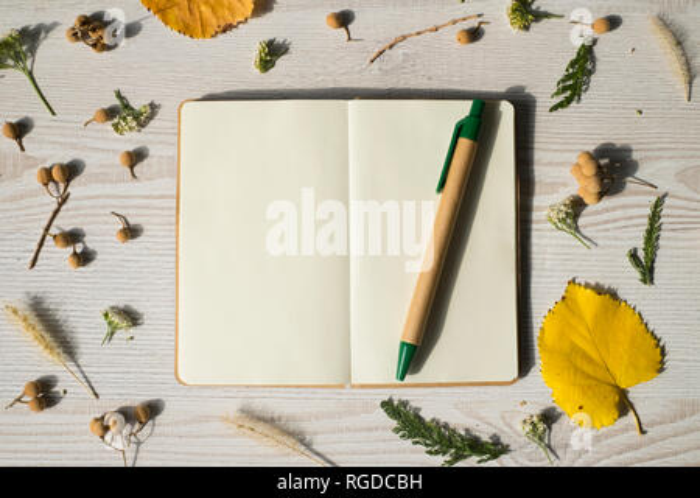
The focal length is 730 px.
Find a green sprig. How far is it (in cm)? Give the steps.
Pixel: (441, 436)
Endpoints: (380, 405), (495, 458)
Size in the image = √((495 - 380)² + (458 - 405)²) = 127 px
Actual size ≈ 6.3 cm
Depth = focal length × actual size / size in the image = 730 × 6.3 / 127 = 36.2 cm
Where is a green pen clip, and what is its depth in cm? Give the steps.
Pixel: (462, 133)
Endpoints: (436, 190), (481, 100)
Size in the image = √((481 - 436)² + (190 - 100)²) = 101 px
Actual size ≈ 4.9 cm
Depth = focal length × actual size / size in the image = 730 × 4.9 / 101 = 35.4 cm
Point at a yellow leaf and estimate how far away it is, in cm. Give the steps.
Pixel: (596, 355)
Endpoints: (582, 285), (609, 424)
Size in the image = √((609 - 582)² + (424 - 285)²) = 142 px
Actual size ≈ 7.1 cm
Depth = focal length × actual size / size in the image = 730 × 7.1 / 142 = 36.5 cm
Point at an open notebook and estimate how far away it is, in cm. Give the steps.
Pixel: (338, 243)
Endpoints: (179, 234), (515, 256)
Size in the image = √((515 - 179)² + (256 - 234)²) = 337 px
Actual size ≈ 16.7 cm
Depth = focal length × actual size / size in the image = 730 × 16.7 / 337 = 36.2 cm
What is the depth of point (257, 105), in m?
0.364
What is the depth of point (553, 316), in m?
0.369
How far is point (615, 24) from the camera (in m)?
0.374
